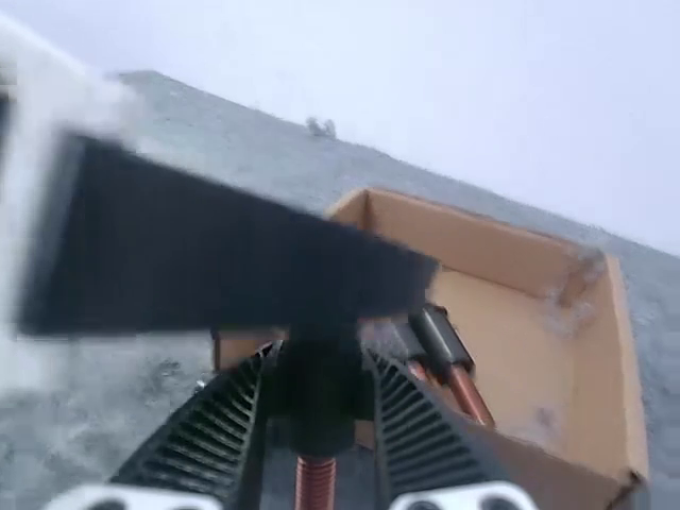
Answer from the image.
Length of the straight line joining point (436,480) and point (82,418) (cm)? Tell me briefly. Roughly 16.5 cm.
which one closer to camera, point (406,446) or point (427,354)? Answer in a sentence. That's point (406,446).
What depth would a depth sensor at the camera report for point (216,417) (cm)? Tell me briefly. Roughly 9.3 cm.
